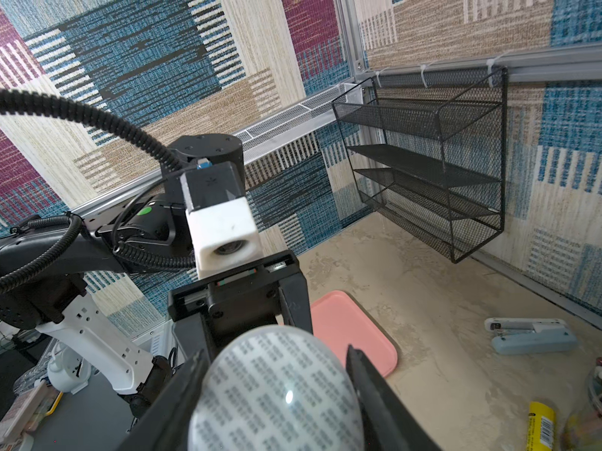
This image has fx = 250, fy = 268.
Input: Which is nearer in depth, the translucent lid at x=277, y=409 or the point at x=102, y=97?
Output: the translucent lid at x=277, y=409
Input: What distance separates the point at x=427, y=50 from the translucent lid at x=277, y=409? (Unit: m)
Output: approx. 0.646 m
Input: How far away does the point at x=533, y=314 sit from the point where this was shot? (Unit: m)
Output: approx. 0.500 m
Input: quick q: the point at x=375, y=341 under 1 m from the cam? True or false?
Output: true
Input: In this photo, does the point at x=457, y=66 lie less than 0.2 m from the point the shot was taken from? True or false?
Output: false
Input: Can you tell me whether the point at x=427, y=50 or the point at x=391, y=409 is closer to the camera?
Output: the point at x=391, y=409
Input: Camera-to-point at x=409, y=40 range? (Unit: m)
Output: approx. 0.555 m
Input: How far is it from the point at x=409, y=40 over to the point at x=391, y=409? (Unit: m)
Output: approx. 0.668 m
